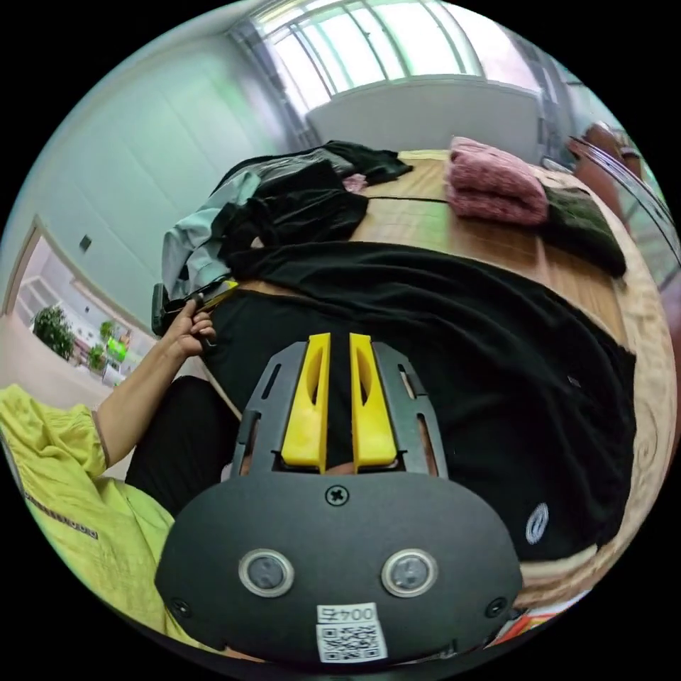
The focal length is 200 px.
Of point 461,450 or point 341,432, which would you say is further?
point 341,432

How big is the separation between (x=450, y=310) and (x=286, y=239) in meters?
0.601

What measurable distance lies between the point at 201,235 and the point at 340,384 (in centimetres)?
80.1

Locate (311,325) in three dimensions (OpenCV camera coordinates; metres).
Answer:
(-0.065, -0.045, 0.427)

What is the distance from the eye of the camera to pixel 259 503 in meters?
0.042

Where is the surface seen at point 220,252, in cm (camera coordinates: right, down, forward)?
(-48.6, -37.9, 66.0)

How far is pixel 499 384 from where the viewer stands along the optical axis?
0.791 ft

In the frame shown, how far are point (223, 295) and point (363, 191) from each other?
76.4 centimetres

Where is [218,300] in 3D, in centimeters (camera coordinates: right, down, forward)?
(-43.5, -16.3, 61.3)

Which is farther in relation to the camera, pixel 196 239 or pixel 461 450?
pixel 196 239

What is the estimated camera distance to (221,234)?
622mm

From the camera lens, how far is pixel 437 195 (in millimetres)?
574

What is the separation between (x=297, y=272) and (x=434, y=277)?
36.2cm

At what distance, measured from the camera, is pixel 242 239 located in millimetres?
635

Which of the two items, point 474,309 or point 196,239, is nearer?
point 474,309

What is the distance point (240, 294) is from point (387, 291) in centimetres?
48.2

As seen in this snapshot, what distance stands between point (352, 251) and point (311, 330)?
25.7cm

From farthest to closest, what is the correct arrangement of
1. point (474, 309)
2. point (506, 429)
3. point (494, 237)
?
1. point (494, 237)
2. point (474, 309)
3. point (506, 429)

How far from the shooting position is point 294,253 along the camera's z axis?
1.923 feet

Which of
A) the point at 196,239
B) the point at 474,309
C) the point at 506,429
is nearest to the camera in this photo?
the point at 506,429

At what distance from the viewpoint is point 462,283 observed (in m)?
0.347

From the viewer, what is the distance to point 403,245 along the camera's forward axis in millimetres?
454

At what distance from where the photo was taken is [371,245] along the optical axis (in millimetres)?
485
